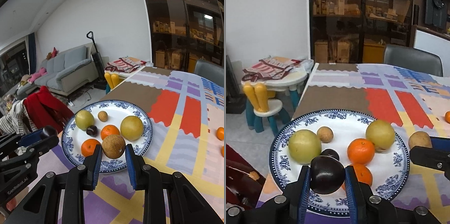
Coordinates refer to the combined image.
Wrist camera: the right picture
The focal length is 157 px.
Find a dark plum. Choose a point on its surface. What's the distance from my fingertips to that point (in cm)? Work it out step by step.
Where the fingertips would meet: at (327, 171), depth ≈ 13.1 cm
Dark plum: at (326, 175), depth ≈ 10.7 cm
Forward = object depth - fingertip depth = 10.7 - 13.1 = -2.4 cm
Right of the fingertips ≈ 0.0 cm
Down from the fingertips ≈ -0.3 cm
Total distance = sqrt(forward^2 + right^2 + down^2) = sqrt((-2.4)^2 + 0.0^2 + (-0.3)^2) = 2.4 cm
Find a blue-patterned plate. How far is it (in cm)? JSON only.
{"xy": [402, 158], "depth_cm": 22.1}
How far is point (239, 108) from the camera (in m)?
1.599
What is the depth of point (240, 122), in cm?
151.8
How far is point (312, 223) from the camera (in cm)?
16.3
